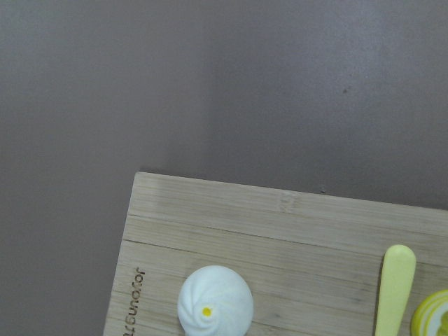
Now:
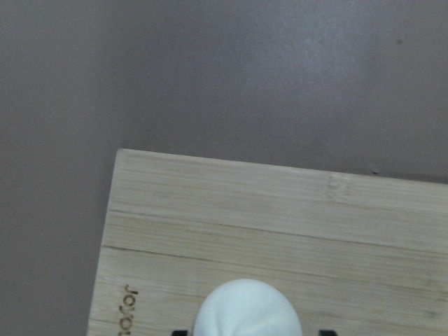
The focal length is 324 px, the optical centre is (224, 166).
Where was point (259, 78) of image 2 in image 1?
[238, 120]
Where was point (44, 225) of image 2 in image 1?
[86, 225]
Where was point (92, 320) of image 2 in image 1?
[113, 291]
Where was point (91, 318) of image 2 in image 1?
[112, 290]
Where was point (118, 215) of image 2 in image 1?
[134, 218]
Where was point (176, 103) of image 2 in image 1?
[178, 139]
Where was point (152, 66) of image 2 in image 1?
[163, 113]
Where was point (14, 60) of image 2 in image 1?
[72, 110]
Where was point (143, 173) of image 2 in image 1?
[152, 189]
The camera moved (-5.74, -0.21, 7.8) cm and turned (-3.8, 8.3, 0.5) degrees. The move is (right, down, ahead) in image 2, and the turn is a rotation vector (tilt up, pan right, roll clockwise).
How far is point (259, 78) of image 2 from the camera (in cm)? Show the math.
In image 1: (238, 120)
Lens distortion: small
With the camera's turn undone = (238, 120) rotated by (3.8, -8.3, -0.5) degrees = (190, 98)
Shift in x = 190 - 259 = -69 px
Pixels from centre = 190 - 224 = -34 px
Depth = (focal length * move right - pixels from centre * move ahead) / shift = (324 * (-5.74) - (-34) * 7.8) / (-69) = (-1859.76 - (-265.2)) / (-69) = -1594.56 / (-69) = 23.1 cm
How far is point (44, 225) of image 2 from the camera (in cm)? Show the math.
In image 1: (86, 225)
Lens distortion: small
With the camera's turn undone = (86, 225) rotated by (3.8, -8.3, -0.5) degrees = (29, 208)
Shift in y = 208 - 225 = -17 px
Pixels from centre = 208 - 166 = 42 px
Depth = (focal length * move down - pixels from centre * move ahead) / shift = (324 * (-0.21) - 42 * 7.8) / (-17) = (-68.04 - 327.6) / (-17) = -395.64 / (-17) = 23.3 cm
